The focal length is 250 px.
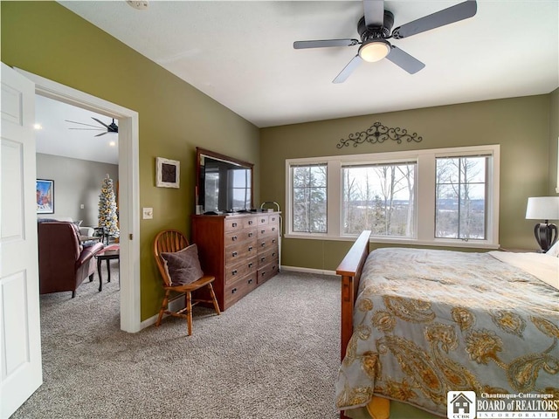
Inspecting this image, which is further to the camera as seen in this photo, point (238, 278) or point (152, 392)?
point (238, 278)

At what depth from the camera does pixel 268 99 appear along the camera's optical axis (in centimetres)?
350

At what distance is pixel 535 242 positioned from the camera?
10.9 feet

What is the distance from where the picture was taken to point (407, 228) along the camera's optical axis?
3965mm

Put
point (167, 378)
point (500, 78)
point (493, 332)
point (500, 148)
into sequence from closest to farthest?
1. point (493, 332)
2. point (167, 378)
3. point (500, 78)
4. point (500, 148)

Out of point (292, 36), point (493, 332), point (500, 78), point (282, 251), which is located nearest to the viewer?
point (493, 332)

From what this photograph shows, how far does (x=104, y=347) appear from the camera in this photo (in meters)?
2.14

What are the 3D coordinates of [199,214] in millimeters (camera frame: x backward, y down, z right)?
(-3078, 60, -1001)

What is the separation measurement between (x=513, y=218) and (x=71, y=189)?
33.1 feet

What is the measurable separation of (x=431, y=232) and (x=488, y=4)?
2812 millimetres

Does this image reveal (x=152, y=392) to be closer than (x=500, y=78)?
Yes

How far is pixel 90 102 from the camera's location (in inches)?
79.0

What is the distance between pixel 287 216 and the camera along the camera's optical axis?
464 centimetres

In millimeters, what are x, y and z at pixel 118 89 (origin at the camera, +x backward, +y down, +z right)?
(-2234, -1091, -1465)

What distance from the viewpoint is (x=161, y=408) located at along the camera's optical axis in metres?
1.52

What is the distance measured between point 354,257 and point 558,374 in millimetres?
1093

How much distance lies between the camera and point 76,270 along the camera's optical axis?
3227mm

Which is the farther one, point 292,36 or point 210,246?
point 210,246

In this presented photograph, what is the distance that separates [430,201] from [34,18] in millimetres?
4641

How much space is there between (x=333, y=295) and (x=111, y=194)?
6665 millimetres

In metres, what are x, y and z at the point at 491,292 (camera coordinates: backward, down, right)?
(-1.47, 0.50, 1.27)

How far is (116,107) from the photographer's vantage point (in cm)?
220

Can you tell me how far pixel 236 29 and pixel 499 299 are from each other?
2.64m
